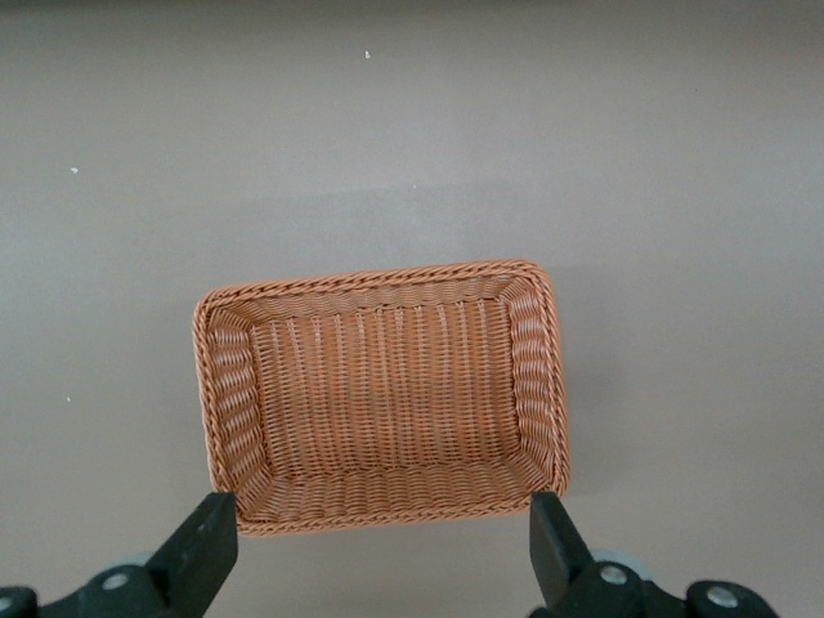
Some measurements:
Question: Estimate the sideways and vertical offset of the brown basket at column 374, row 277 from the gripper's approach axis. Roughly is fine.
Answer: It's 1 in left and 3 in up.

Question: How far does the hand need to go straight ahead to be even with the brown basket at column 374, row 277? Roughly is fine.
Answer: Close to 12 in.

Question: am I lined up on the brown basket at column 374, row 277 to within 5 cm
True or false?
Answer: false

